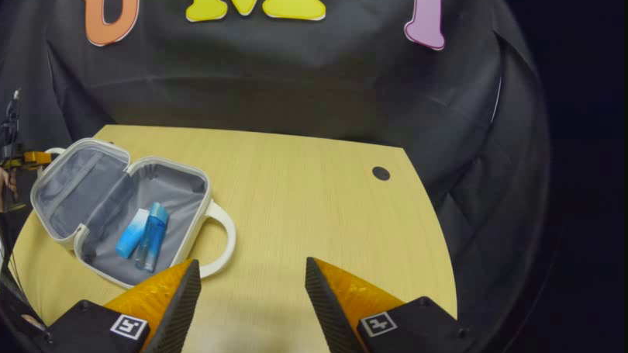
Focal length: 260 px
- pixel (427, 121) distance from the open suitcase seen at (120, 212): 894 millimetres
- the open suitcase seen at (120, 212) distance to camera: 410 millimetres
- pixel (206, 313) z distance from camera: 313 millimetres
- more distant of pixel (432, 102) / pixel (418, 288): Pixel (432, 102)
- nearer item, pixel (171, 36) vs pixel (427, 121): Pixel (171, 36)
